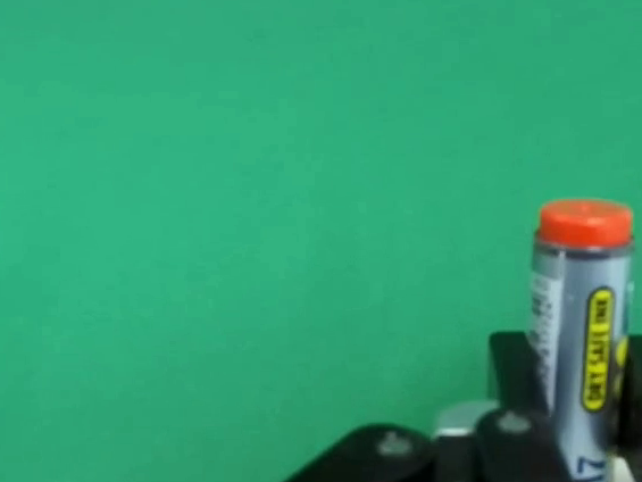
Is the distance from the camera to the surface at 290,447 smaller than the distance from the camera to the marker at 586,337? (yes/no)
no
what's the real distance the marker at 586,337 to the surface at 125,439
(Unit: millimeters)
Around 187 mm, point to point.
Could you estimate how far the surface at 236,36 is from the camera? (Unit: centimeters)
Its depth is about 35.2 cm.
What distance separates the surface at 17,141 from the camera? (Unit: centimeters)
About 34.7 cm from the camera.
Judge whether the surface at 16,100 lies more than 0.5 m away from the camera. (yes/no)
no
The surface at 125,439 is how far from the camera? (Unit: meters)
0.288 m, roughly.
